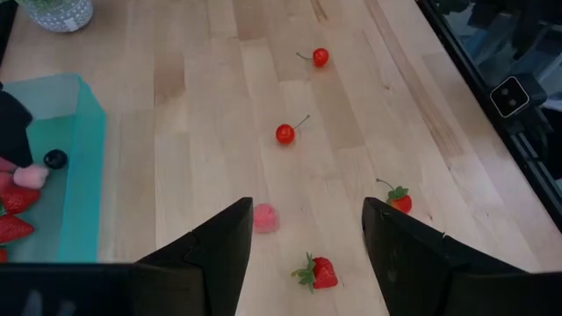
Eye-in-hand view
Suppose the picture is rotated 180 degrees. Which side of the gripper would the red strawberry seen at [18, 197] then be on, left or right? right
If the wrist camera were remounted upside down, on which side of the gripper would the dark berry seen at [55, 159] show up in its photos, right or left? right
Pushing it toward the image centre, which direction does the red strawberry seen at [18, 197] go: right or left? right
